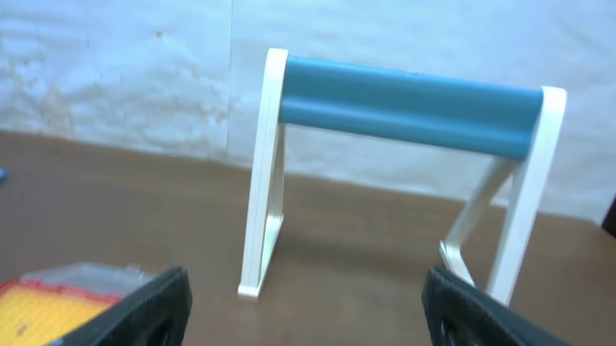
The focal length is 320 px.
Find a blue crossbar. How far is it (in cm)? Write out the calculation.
Position in the image: (418, 109)
Edge pixels: (283, 91), (533, 125)
Span in pixels = √((533 - 283)² + (125 - 91)²) = 252 px
Real span ≈ 25.7 cm
Distance from the camera = focal length · real span / span in pixels = 320 · 25.7 / 252 = 32.6 cm
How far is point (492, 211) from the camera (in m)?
0.642
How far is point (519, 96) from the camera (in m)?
0.309
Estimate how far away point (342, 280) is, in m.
0.430
